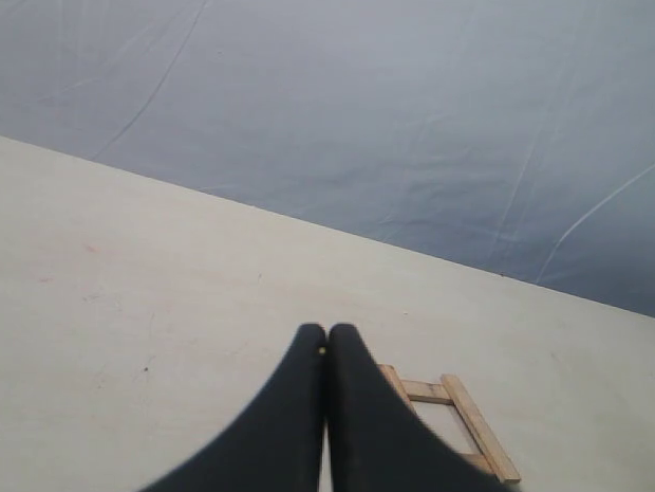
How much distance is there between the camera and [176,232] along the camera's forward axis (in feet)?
1.86

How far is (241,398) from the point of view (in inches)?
15.72

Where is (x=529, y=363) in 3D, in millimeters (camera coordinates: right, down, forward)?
(241, 139, 635)

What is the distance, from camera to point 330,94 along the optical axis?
0.77 metres

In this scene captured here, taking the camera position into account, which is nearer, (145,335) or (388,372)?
(145,335)

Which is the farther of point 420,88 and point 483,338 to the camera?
point 420,88

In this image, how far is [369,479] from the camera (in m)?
0.06

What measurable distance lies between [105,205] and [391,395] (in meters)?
0.53

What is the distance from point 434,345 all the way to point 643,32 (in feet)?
1.95

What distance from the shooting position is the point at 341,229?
885 millimetres

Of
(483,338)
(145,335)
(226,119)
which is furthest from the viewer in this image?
(226,119)

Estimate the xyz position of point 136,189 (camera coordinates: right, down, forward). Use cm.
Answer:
(-22.6, -6.6, 61.3)

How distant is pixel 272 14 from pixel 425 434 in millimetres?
712

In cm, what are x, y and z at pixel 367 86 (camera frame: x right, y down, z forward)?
(5.9, -23.9, 77.0)

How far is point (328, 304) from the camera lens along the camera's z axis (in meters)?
0.56

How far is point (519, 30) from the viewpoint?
0.76 metres

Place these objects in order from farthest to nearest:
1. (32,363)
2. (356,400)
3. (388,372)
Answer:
(388,372) > (32,363) > (356,400)

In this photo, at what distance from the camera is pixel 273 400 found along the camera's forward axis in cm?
8.4

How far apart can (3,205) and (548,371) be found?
61.4cm

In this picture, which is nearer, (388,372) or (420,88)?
(388,372)

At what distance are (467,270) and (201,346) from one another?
50.6 centimetres

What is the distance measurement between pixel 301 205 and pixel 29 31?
43.9 centimetres

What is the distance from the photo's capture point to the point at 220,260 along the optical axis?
552 mm
